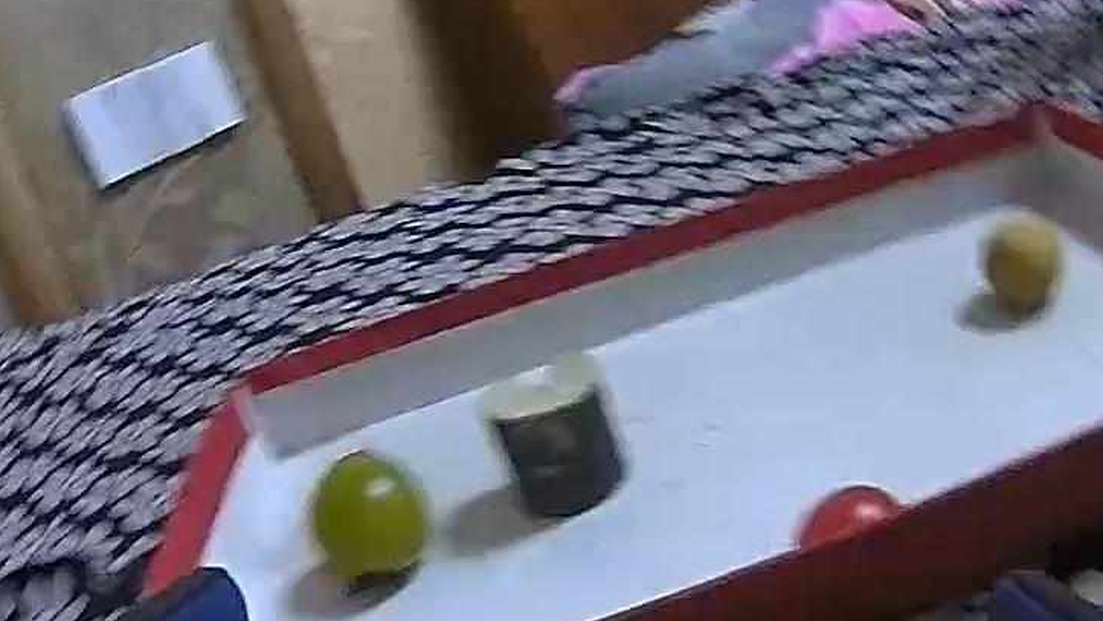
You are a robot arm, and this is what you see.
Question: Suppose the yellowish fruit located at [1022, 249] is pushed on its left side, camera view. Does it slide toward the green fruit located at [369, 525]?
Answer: No.

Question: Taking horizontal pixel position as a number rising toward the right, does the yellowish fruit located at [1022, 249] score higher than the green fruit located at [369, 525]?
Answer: Yes.

